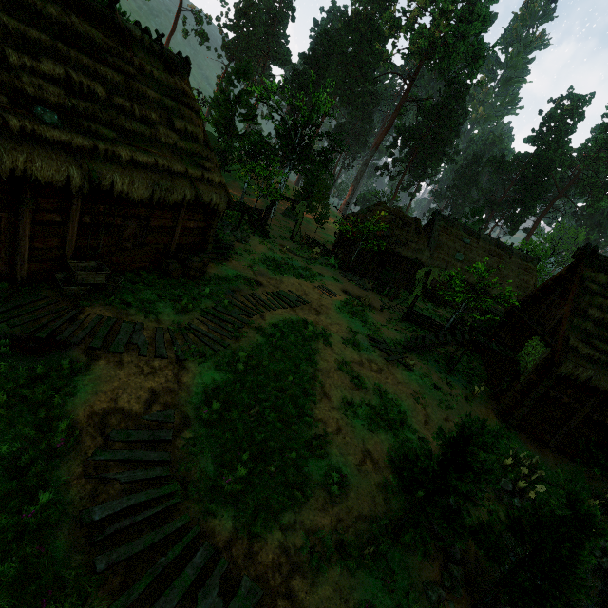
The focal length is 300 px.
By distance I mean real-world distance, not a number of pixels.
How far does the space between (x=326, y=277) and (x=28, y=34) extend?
17277 millimetres

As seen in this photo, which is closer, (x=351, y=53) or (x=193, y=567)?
(x=193, y=567)

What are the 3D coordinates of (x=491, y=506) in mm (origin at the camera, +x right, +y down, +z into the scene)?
(5955, 6437, 9648)

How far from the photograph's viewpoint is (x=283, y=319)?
13.2 metres

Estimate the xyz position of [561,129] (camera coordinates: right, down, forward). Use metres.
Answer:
(46.58, -31.49, 54.91)

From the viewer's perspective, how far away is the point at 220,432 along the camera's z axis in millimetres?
7363

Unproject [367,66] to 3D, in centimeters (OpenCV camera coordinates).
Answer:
(1173, -4403, 5647)

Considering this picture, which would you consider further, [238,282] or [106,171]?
[238,282]

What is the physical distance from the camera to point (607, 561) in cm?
955

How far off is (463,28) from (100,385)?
67.1m

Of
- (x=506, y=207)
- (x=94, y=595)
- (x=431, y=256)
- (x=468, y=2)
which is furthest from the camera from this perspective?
(x=506, y=207)

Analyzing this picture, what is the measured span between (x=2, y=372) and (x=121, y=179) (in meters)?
5.90

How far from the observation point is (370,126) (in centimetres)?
6312

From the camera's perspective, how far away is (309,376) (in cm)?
1055

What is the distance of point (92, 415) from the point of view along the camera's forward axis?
6195mm

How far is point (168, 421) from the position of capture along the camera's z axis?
6984 millimetres

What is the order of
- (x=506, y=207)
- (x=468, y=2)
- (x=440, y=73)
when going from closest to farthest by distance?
1. (x=468, y=2)
2. (x=440, y=73)
3. (x=506, y=207)

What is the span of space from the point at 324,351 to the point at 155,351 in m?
6.32

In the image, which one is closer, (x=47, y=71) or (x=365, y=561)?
(x=365, y=561)

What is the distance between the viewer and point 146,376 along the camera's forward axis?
294 inches

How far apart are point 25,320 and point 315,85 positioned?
61.6m

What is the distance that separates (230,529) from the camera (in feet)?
19.0

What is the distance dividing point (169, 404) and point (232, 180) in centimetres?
4207
